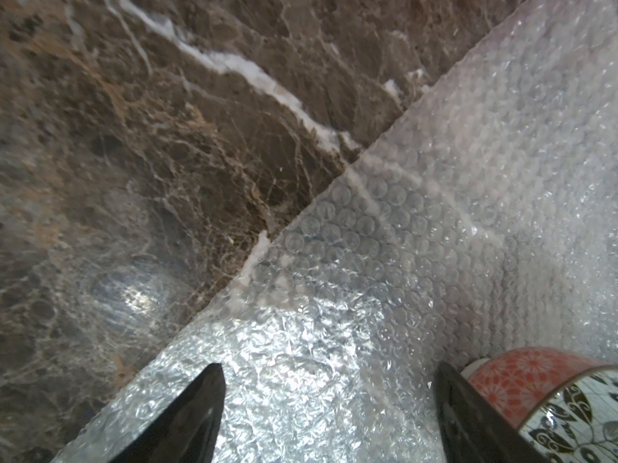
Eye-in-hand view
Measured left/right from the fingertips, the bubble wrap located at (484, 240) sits ten centimetres to the right.
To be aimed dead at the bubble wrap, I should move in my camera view up.
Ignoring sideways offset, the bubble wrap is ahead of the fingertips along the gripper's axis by eight centimetres.
